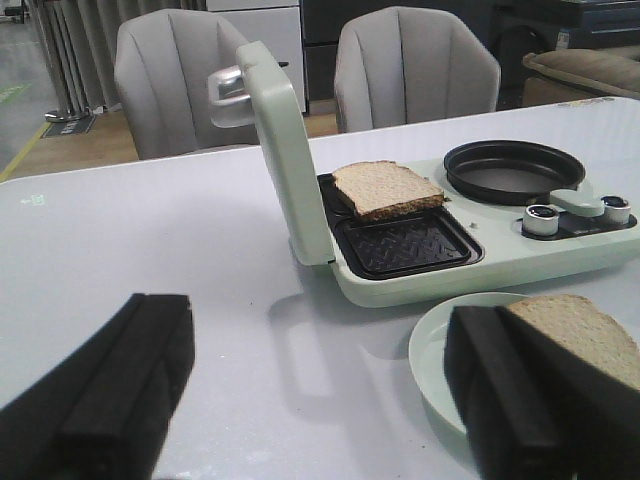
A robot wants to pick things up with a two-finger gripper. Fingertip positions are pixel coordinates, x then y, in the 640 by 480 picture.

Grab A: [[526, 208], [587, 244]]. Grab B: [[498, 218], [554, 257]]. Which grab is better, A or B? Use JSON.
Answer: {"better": "A", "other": "misses"}

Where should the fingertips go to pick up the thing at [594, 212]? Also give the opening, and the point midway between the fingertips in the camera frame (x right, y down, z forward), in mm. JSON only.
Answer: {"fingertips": [[512, 217], [611, 233]], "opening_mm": 90, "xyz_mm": [243, 7, 501]}

